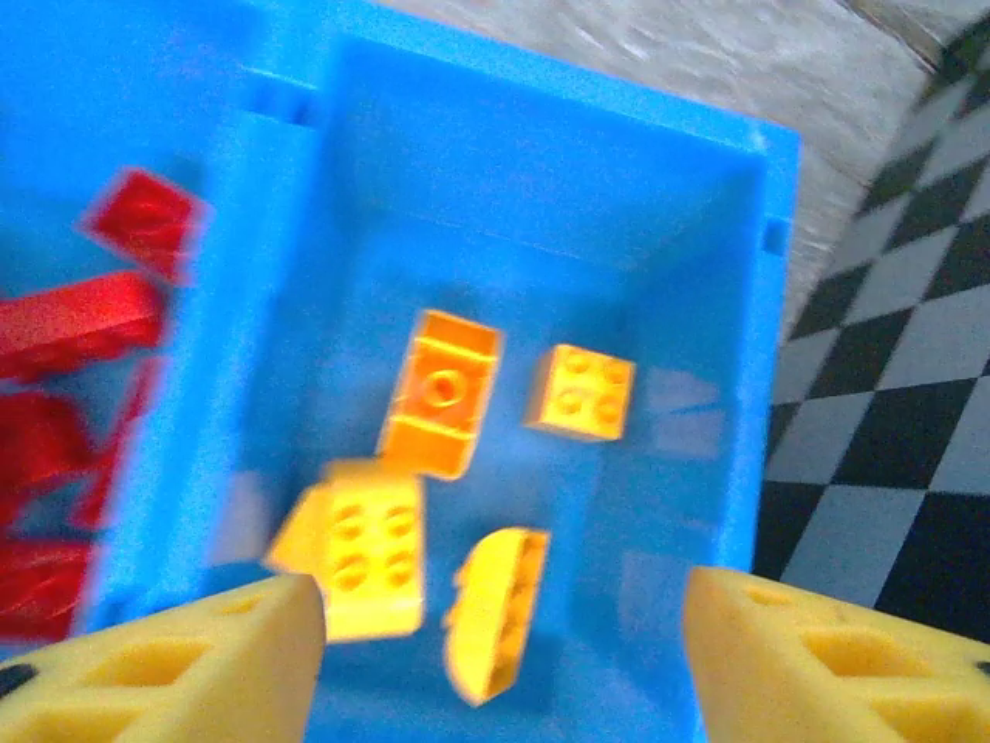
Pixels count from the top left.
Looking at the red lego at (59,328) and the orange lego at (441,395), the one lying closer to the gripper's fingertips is the orange lego.
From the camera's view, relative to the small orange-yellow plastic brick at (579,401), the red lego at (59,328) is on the left.
